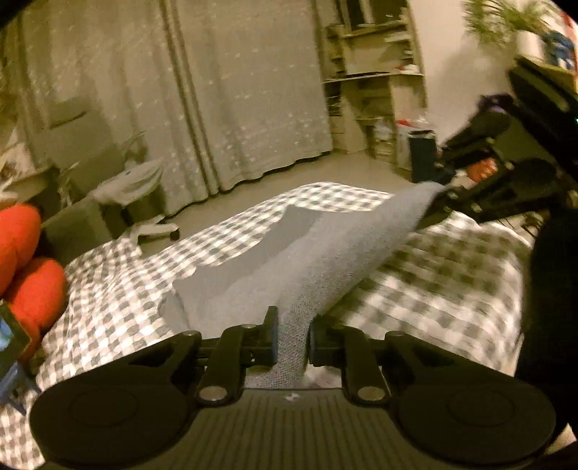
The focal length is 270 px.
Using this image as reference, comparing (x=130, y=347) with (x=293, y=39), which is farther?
(x=293, y=39)

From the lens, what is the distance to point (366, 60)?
6.571ft

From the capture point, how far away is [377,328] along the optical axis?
0.817 ft

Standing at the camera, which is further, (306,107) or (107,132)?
(306,107)

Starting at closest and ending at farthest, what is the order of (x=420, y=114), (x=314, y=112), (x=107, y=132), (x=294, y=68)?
(x=107, y=132), (x=420, y=114), (x=294, y=68), (x=314, y=112)

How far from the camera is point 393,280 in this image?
30.3 cm

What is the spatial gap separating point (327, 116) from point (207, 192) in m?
1.297

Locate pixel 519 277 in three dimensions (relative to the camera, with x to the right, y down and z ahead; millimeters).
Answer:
(292, 34, 251)

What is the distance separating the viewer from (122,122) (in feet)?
4.734

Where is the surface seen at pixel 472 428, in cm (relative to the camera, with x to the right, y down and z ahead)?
(4.0, 3.9, 3.9)

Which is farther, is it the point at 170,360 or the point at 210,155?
the point at 210,155

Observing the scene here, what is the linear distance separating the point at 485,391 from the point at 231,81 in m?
2.181

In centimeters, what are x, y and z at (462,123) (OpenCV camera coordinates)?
(125.2, -92.5, 150.6)

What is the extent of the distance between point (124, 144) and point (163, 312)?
166.8cm

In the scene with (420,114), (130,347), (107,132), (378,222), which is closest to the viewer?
(378,222)

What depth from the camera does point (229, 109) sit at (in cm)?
179.0

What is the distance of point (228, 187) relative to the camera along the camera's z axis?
2022 millimetres

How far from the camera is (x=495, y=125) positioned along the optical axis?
0.630 ft

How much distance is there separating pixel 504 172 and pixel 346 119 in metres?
2.375

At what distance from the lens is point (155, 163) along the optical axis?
134.5cm

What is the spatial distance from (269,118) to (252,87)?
0.985ft

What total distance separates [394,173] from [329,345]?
6.391ft

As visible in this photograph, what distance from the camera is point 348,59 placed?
2.118 meters
